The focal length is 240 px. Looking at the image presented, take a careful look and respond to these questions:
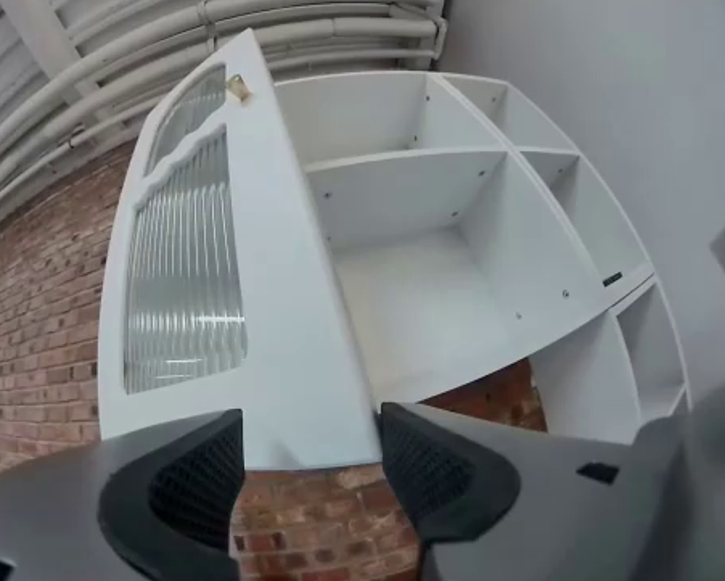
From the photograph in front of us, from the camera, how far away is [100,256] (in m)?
0.52

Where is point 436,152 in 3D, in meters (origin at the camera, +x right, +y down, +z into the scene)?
(0.127, -0.224, 0.370)

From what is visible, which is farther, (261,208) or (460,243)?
(460,243)

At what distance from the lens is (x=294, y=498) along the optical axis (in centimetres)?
40.4

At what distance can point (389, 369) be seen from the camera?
0.48 metres

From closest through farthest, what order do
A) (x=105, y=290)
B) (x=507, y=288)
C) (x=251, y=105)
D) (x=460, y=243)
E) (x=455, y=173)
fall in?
1. (x=251, y=105)
2. (x=105, y=290)
3. (x=455, y=173)
4. (x=507, y=288)
5. (x=460, y=243)

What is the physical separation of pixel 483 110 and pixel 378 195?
1.872ft

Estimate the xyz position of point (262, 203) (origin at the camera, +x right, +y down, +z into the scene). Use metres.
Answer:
(-0.054, -0.049, 0.123)

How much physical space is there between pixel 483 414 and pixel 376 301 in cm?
37.1

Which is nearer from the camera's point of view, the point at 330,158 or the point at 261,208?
the point at 261,208

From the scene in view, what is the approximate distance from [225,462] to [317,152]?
0.72m

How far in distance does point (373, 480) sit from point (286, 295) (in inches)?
20.66

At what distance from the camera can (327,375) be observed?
0.10 metres

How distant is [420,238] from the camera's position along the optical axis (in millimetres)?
594

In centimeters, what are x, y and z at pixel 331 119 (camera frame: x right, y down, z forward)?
(-6.4, -43.9, 54.7)

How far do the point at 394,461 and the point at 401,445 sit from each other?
11mm

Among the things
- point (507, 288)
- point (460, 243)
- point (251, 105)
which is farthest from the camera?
point (460, 243)

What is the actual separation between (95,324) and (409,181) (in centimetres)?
89.6

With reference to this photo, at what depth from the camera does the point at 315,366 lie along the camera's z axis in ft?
0.34

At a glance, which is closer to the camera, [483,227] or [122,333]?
[122,333]

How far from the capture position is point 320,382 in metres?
0.10

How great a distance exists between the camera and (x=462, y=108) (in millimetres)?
467

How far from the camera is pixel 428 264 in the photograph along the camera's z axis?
22.53 inches
